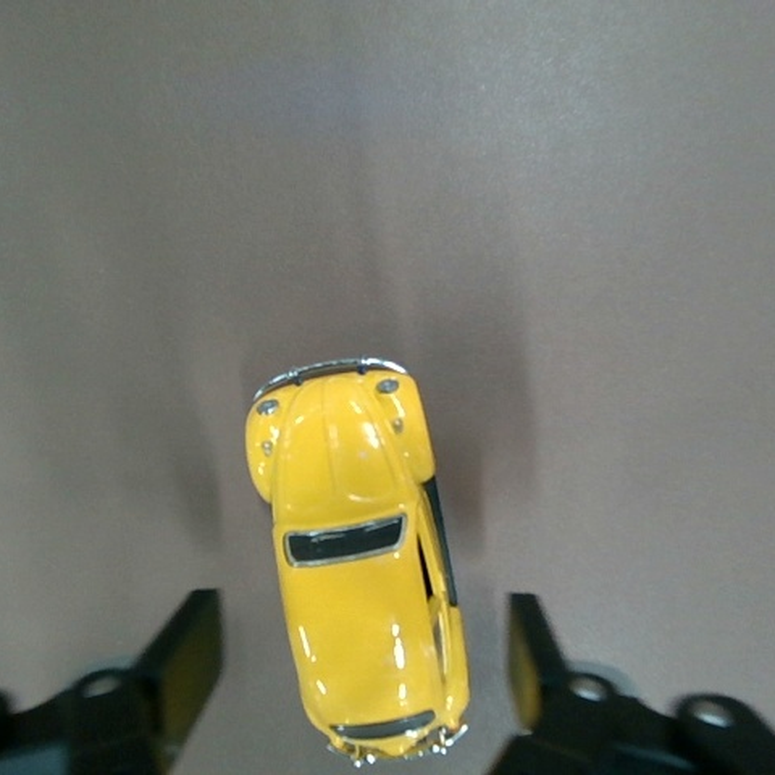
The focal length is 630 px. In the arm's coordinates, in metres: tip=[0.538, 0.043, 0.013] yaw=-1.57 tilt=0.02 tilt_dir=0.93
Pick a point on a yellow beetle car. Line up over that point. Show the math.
Yellow beetle car: at (357, 557)
Going straight down, the gripper lands at: (369, 617)
Gap right in the picture ≈ -0.002 m
Gap up in the picture ≈ 0.023 m
Picture right, in the arm's axes = (cos(yaw), sin(yaw)) = (cos(-1.57), sin(-1.57)) = (0.001, -1.000)
Picture up, in the arm's axes = (-sin(yaw), cos(yaw)) = (1.000, 0.001)
Move = gap right × picture right + gap up × picture up = -0.002 × (0.001, -1.000) + 0.023 × (1.000, 0.001) = (0.023, 0.002) m
New position = tip + move = (0.538, 0.043) + (0.023, 0.002) = (0.561, 0.045) m
Length of the move = √(0.023² + 0.002²) = 0.023 m
Lined up before the move (within 0.02 m)? 0.023 ≥ 0.02, so no
